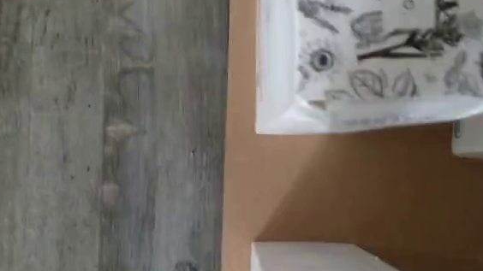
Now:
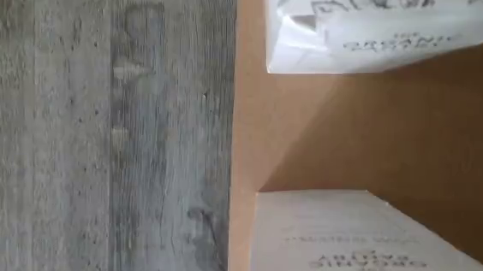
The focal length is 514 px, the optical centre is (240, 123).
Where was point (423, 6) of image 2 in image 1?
[411, 96]
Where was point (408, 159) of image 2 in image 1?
[383, 211]
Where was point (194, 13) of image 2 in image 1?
[183, 76]
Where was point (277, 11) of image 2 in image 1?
[294, 96]
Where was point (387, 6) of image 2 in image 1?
[383, 95]
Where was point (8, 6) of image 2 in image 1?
[6, 69]
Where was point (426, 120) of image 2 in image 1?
[397, 175]
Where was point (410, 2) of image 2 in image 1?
[401, 92]
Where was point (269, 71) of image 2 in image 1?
[257, 131]
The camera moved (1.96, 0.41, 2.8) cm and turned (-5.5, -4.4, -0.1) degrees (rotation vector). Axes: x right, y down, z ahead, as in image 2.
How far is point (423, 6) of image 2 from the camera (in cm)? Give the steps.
Match in image 1: (411, 96)
Lens distortion: small
Without the rotation = (411, 96) rotated by (5.5, 4.4, 0.1) degrees = (458, 45)
Shift in y = 45 - 6 = 39 px
Pixels from centre = 45 - 123 = -78 px
Depth = (focal length * move down - pixels from centre * move ahead) / shift = (514 * 0.41 - (-78) * 2.8) / 39 = (210.74 - (-218.4)) / 39 = 429.14 / 39 = 11.0 cm
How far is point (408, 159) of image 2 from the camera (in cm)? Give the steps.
Match in image 1: (383, 211)
Lens distortion: small
Without the rotation = (383, 211) rotated by (5.5, 4.4, 0.1) degrees = (424, 163)
Shift in x = 424 - 408 = 16 px
Pixels from centre = 424 - 240 = 184 px
Depth = (focal length * move right - pixels from centre * move ahead) / shift = (514 * 1.96 - 184 * 2.8) / 16 = (1007.44 - 515.2) / 16 = 492.24 / 16 = 30.8 cm
